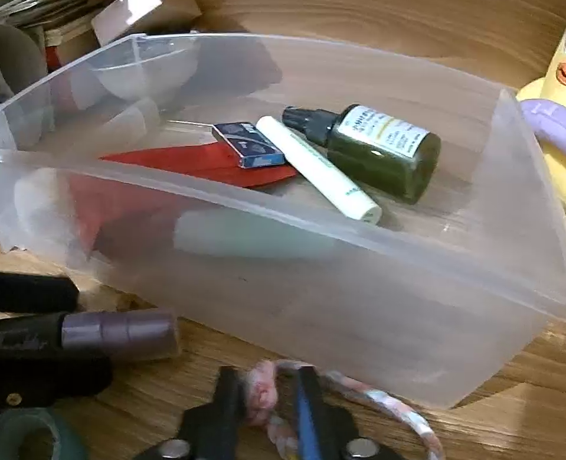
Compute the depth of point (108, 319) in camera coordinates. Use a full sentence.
In camera coordinates, point (108, 319) has a depth of 119 millimetres.
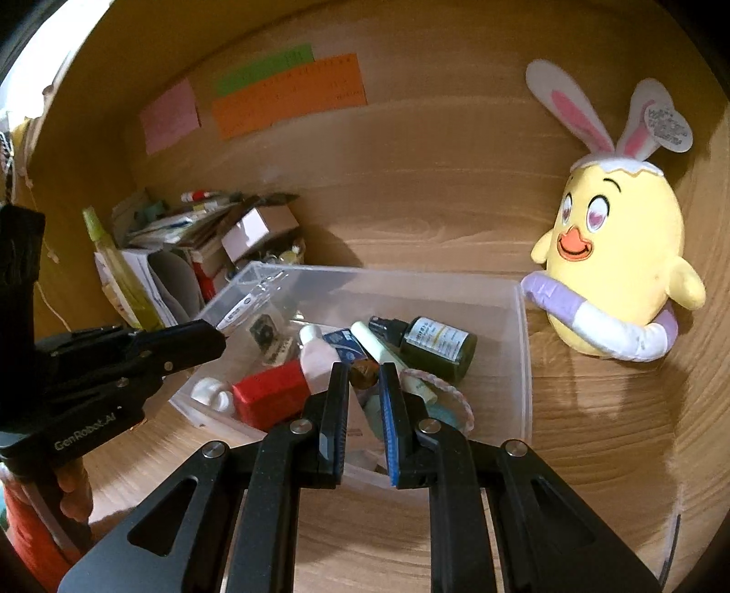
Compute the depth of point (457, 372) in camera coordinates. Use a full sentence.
In camera coordinates, point (457, 372) has a depth of 199 millimetres.
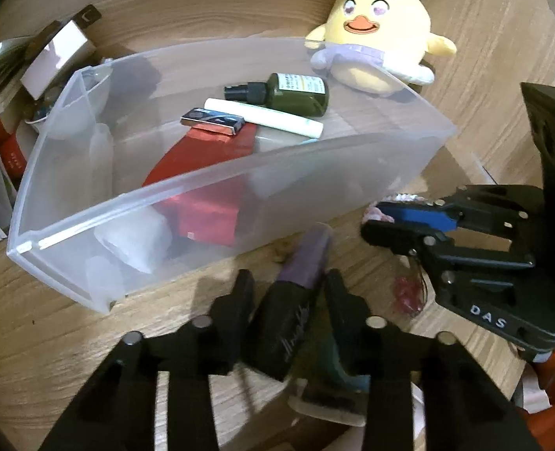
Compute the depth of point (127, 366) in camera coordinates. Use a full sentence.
In camera coordinates, point (127, 366) has a depth of 54 millimetres.
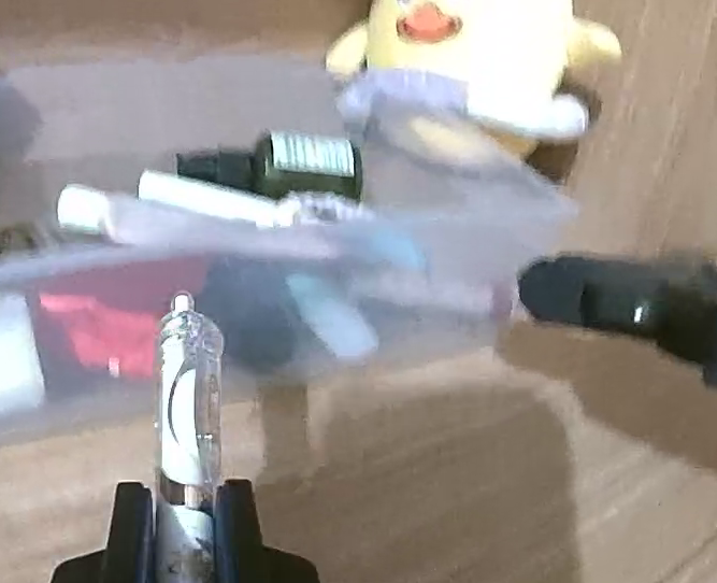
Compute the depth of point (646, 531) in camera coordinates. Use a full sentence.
In camera coordinates, point (646, 531) has a depth of 234 millimetres.
